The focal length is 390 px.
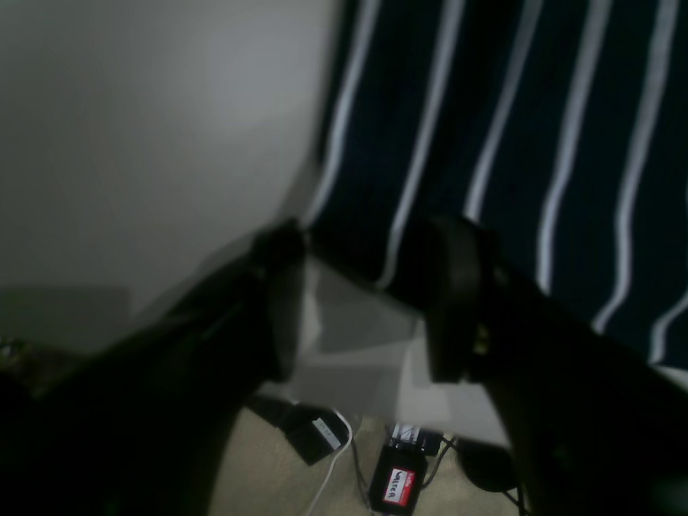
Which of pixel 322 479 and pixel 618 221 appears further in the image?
pixel 322 479

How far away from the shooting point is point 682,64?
0.120m

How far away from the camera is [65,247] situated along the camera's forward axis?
0.105 metres

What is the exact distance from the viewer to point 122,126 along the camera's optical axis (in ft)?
0.343

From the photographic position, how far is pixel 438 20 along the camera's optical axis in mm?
109

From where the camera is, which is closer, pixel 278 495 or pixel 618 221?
pixel 618 221

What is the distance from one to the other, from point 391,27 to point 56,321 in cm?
12.0

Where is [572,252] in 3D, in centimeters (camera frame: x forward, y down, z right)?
(12.3, -0.2, 7.6)

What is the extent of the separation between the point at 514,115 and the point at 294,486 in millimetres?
947

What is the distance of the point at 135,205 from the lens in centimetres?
10.6

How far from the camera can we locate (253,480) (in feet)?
2.820

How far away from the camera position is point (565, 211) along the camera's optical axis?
0.121 m

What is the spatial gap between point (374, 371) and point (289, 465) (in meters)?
0.868

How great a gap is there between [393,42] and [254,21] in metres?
0.038

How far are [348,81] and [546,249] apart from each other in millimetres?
80

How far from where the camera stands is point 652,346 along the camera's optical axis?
13.0 centimetres

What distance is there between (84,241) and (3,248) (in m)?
0.019

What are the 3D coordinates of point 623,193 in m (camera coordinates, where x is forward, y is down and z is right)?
(0.122, -0.022, 0.093)

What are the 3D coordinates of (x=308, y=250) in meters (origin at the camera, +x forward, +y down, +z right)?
(0.110, -0.002, -0.010)

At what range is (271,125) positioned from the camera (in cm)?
10.8
